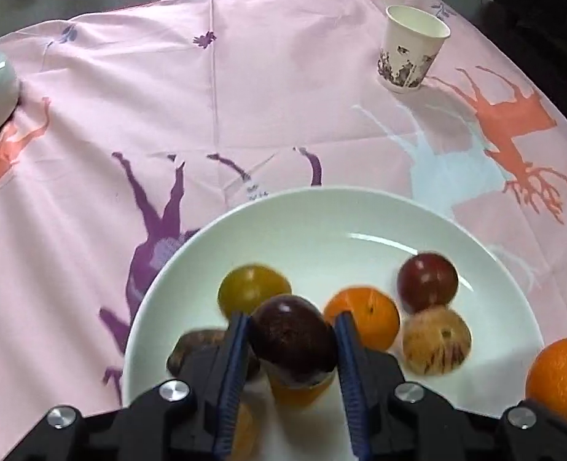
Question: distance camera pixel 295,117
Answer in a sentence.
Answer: It's roughly 35.2 cm from the lens.

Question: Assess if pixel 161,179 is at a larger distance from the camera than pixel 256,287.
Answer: Yep

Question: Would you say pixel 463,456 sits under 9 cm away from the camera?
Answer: Yep

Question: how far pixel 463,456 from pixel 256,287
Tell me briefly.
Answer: Around 16.1 cm.

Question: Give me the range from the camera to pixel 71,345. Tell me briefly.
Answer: Maybe 21.4 cm.

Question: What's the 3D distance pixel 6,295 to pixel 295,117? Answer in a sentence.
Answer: They're about 30.0 cm apart.

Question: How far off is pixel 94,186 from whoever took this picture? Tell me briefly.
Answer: 29.0 cm.

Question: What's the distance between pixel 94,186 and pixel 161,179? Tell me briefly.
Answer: About 6.1 cm.

